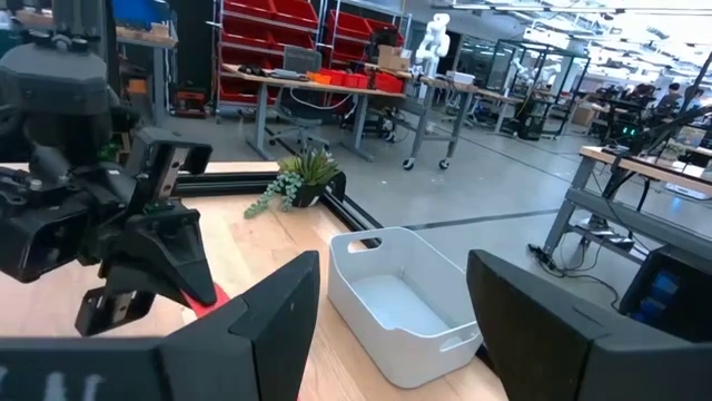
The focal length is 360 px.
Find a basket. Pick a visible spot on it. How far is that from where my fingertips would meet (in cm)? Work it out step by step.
Where the fingertips would meet: pixel (392, 264), depth ≈ 10.9 cm
Basket: pixel (398, 294), depth ≈ 50.8 cm
Ahead = object depth - fingertip depth = 50.8 - 10.9 = 39.9 cm
Right of the fingertips ≈ 4.8 cm
Down from the fingertips ≈ 11.0 cm
Total distance = √(ahead² + right² + down²) = √(39.9² + 4.8² + 11.0²) = 41.7 cm
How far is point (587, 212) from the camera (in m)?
2.594
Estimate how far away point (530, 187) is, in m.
3.946
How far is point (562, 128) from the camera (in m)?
5.542
